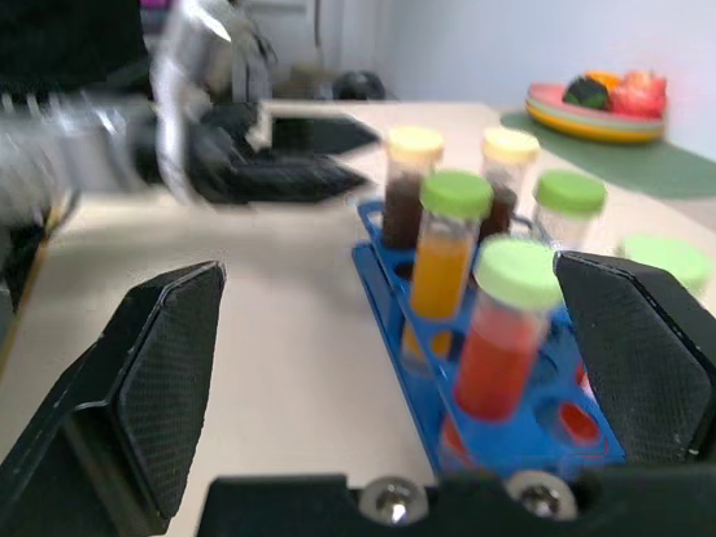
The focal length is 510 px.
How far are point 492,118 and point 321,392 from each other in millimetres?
640

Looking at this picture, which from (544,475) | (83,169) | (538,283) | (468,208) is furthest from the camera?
(83,169)

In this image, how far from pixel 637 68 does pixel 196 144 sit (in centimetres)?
74.4

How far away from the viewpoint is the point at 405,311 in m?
0.276

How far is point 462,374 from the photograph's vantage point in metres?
0.218

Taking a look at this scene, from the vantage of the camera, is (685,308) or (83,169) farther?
(83,169)

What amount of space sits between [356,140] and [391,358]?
13.8 centimetres

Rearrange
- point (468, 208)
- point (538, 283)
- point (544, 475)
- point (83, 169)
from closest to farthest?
1. point (544, 475)
2. point (538, 283)
3. point (468, 208)
4. point (83, 169)

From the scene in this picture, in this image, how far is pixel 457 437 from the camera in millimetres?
224

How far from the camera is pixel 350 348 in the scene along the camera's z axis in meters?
0.312

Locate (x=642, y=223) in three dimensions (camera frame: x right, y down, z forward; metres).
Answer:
(0.281, -0.044, 0.505)

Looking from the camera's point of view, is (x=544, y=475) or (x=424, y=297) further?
(x=424, y=297)

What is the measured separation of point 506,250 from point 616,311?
0.109 metres

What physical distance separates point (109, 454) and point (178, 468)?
0.050ft

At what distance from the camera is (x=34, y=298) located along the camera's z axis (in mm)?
329

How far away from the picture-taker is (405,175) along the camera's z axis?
0.966 feet

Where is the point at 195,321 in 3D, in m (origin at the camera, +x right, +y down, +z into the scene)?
(-0.027, 0.009, 0.086)

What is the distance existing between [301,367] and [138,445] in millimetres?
233

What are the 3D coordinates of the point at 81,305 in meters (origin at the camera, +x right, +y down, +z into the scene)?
(-0.179, 0.024, 0.326)

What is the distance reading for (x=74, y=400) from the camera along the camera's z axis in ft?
0.196

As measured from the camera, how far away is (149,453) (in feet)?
0.219

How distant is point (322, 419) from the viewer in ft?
0.870
